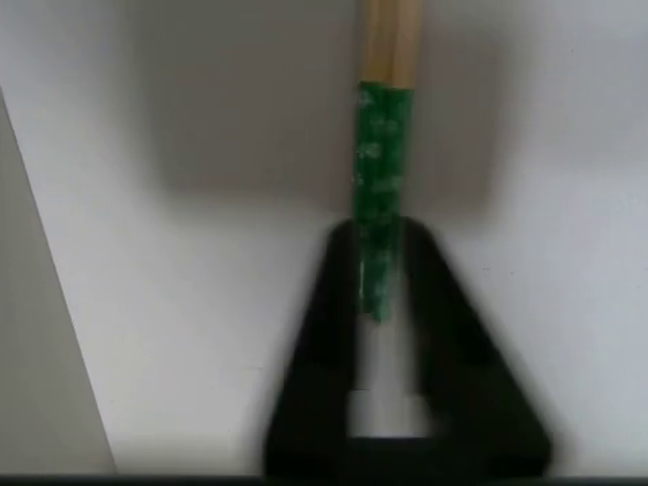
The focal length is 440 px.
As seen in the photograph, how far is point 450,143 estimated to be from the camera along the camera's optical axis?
5.27 inches

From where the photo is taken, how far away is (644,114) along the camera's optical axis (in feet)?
0.42

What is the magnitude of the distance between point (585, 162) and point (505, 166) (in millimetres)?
26

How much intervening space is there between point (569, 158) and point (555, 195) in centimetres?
1.2

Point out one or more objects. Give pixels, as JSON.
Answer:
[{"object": "chopsticks", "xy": [386, 81]}]

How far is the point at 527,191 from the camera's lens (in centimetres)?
14.0

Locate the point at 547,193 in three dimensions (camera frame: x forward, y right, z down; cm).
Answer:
(14.1, 7.4, -1.6)

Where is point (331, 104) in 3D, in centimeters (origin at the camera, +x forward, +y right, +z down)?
(13.3, 0.2, -4.2)

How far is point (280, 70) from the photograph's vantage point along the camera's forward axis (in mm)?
128

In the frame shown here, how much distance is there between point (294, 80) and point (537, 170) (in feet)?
0.27

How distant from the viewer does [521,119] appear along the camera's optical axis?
0.13 m

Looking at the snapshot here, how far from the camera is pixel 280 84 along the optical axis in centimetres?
12.9

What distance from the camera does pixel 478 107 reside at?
5.15 inches

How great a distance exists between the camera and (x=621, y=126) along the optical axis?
0.430 feet
